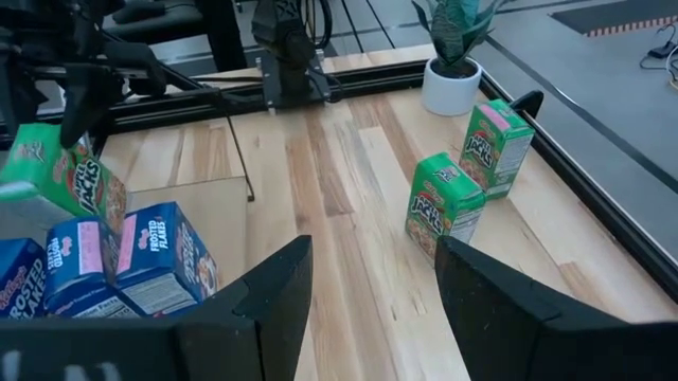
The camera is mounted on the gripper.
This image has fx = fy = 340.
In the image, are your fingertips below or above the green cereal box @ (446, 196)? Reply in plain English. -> The fingertips appear below the green cereal box @ (446, 196) in the image.
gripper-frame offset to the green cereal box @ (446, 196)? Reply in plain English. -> In the tool frame, the offset from the fingertips to the green cereal box @ (446, 196) is 9.4 centimeters right, 7.0 centimeters down and 23.1 centimeters forward.
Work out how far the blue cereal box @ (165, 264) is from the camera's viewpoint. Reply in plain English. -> Seen from the camera, the blue cereal box @ (165, 264) lies at a depth of 24.8 centimeters.
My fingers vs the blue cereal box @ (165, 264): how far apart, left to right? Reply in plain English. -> Taken left-right from the claw, the blue cereal box @ (165, 264) is located 14.0 centimeters left.
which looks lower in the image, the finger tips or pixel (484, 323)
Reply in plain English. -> Pixel (484, 323) is lower in the image.
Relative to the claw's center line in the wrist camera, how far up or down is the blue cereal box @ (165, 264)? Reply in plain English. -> On the wrist cam picture, the blue cereal box @ (165, 264) is away from where the fingers aim, vertically, by 8.0 centimeters down.
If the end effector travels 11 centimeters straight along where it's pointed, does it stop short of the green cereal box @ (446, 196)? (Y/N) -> Y
